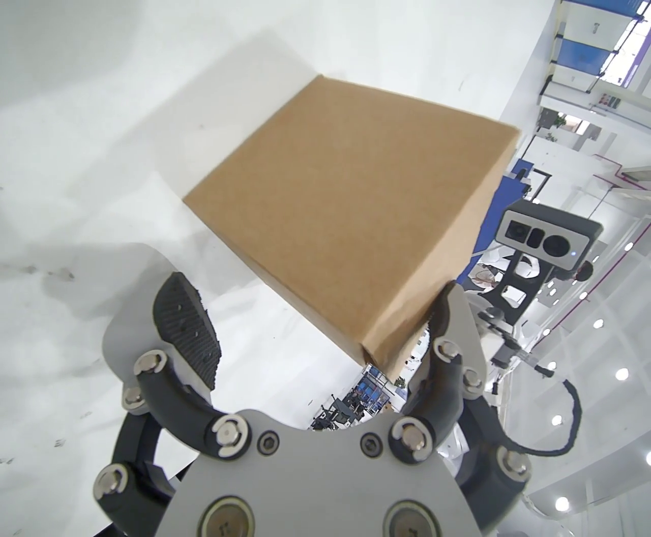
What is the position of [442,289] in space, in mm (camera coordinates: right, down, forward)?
(55, 6, 106)

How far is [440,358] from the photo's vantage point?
0.080 metres

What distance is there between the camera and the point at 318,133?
0.089 meters

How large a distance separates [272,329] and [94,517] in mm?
183

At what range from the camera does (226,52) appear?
0.230 ft

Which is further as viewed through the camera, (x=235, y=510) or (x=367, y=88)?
(x=367, y=88)

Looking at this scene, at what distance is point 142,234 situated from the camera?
0.269 ft

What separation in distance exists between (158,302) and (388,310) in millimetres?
77

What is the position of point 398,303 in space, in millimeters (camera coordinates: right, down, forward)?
(23, 8, 68)

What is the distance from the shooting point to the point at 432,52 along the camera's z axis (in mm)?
155

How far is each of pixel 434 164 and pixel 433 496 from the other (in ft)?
0.282

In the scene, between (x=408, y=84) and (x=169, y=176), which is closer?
(x=169, y=176)

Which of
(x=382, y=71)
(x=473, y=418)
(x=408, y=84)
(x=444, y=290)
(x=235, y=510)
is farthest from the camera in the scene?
(x=408, y=84)

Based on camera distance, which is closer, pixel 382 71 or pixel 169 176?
pixel 169 176

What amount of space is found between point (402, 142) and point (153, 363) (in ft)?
0.342

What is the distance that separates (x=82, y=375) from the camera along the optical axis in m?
0.093

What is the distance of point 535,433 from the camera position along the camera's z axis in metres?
5.088

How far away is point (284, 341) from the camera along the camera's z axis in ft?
0.761

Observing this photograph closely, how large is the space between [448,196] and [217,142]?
0.259 ft

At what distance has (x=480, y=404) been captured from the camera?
0.251 ft

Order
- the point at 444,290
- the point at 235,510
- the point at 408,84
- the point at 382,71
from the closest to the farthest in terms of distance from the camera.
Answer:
the point at 235,510 → the point at 444,290 → the point at 382,71 → the point at 408,84

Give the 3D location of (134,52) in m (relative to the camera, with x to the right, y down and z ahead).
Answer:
(-0.045, -0.055, 0.054)

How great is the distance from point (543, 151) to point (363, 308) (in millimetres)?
7732
